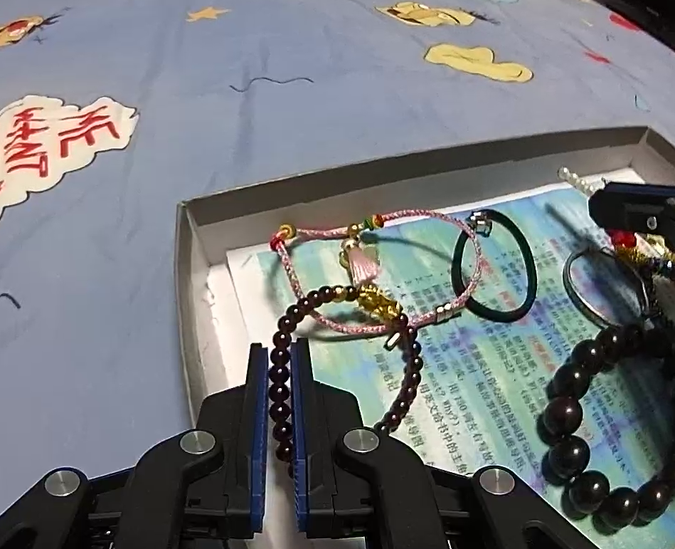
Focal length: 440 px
Operator: In terms of distance from the camera, does the point at <571, 44> exceed the printed paper seen at <481, 384>? Yes or no?
Robot: Yes.
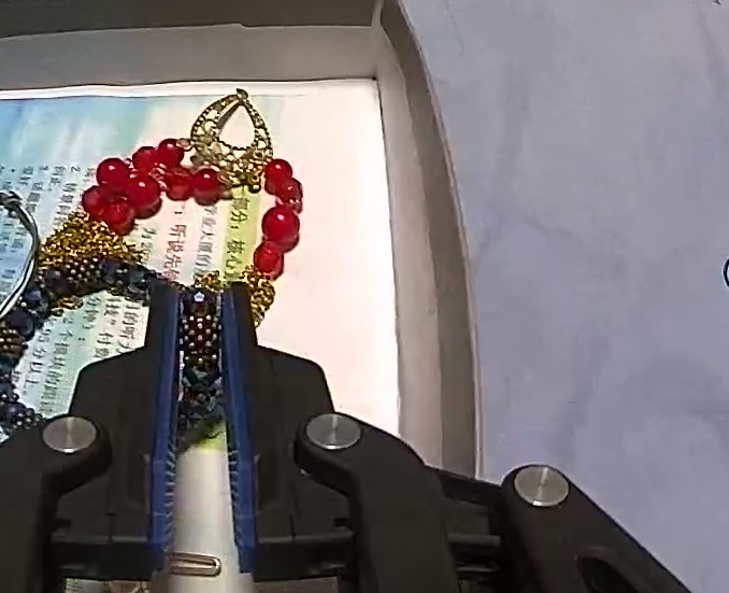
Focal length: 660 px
Operator: In terms of distance from the camera, does the point at <139, 279> exceed the point at <351, 514>? Yes or no?
Robot: Yes.
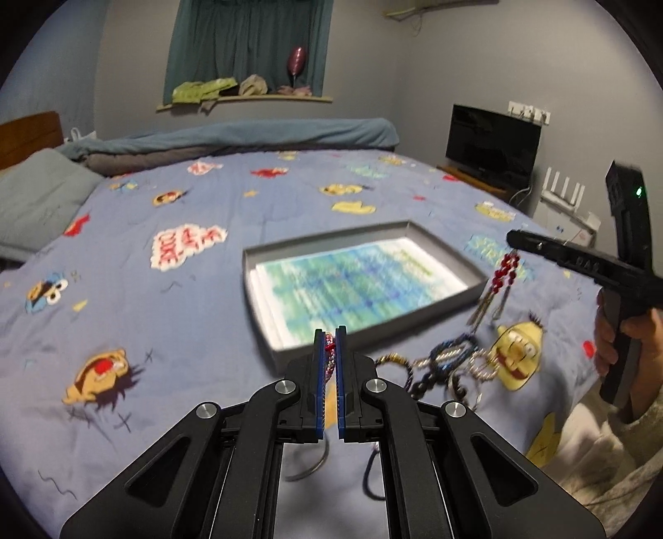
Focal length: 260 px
Operator: In terms of distance from the camera, does the black television seen at <491, 145> exceed the blue Sesame Street bedspread seen at <166, 315>? Yes or no?
Robot: Yes.
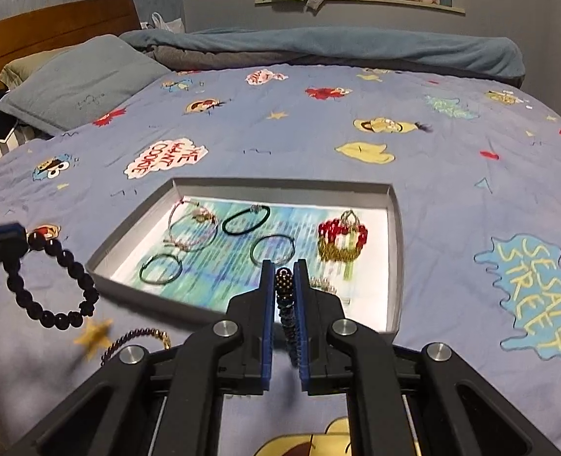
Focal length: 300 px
Operator: In terms of distance from the camera, does the blue bedspread seen at <456, 180> exceed the shelf seen at <359, 0>? Yes or no?
Robot: No.
